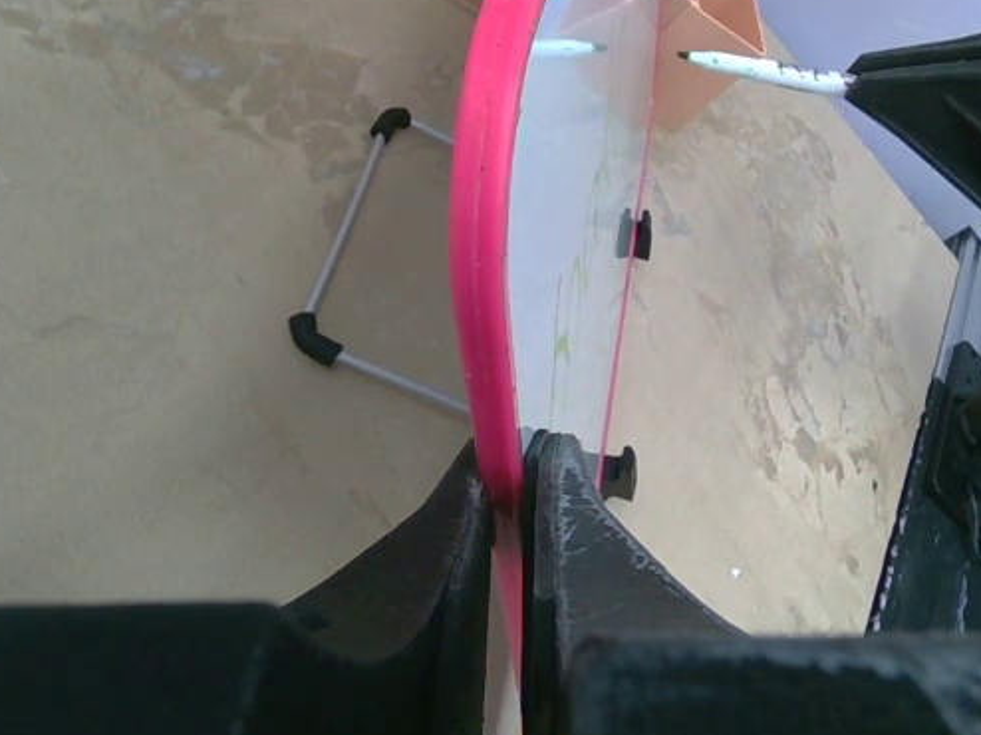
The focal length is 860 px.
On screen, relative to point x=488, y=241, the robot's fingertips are lower.
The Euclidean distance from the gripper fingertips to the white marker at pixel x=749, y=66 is 10.3 inches.
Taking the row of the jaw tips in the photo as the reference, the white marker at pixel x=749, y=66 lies above it.
